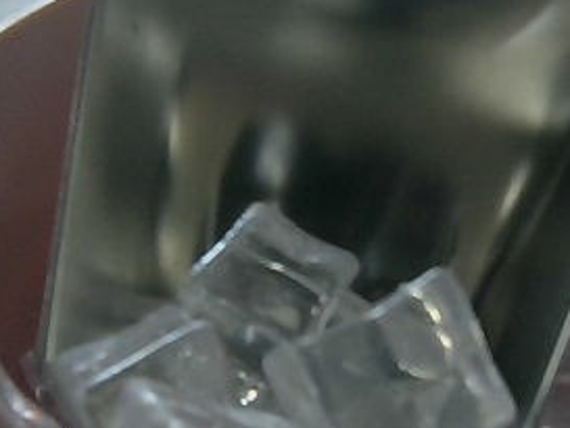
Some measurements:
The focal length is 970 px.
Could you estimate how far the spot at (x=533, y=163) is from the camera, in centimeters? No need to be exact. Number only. 18
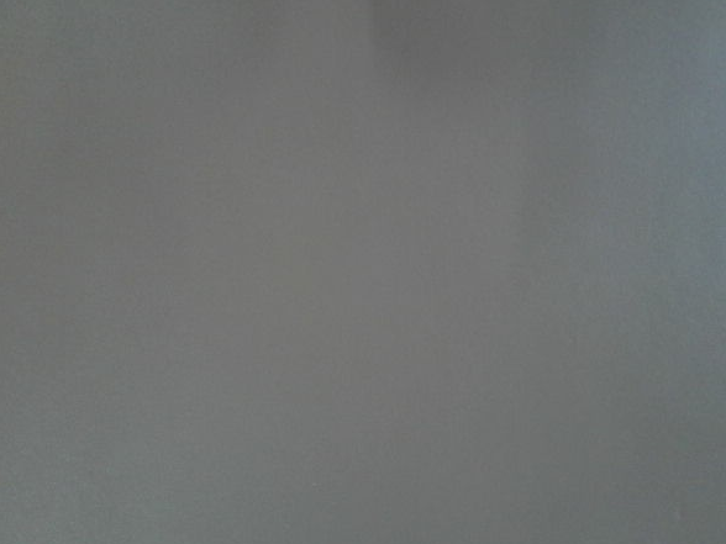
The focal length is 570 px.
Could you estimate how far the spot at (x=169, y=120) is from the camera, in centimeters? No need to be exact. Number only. 31
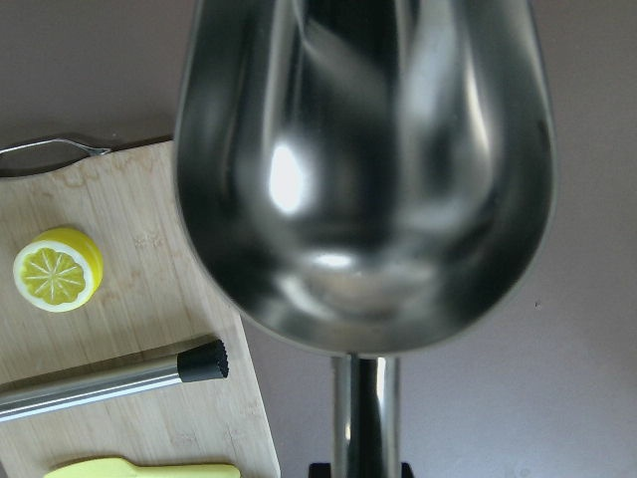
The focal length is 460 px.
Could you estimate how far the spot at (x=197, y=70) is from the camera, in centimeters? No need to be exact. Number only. 11
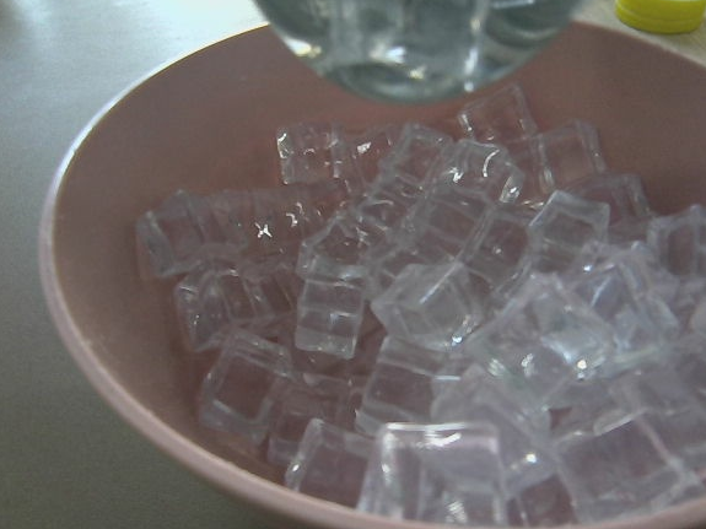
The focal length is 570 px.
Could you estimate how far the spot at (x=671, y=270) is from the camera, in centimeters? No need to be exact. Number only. 17
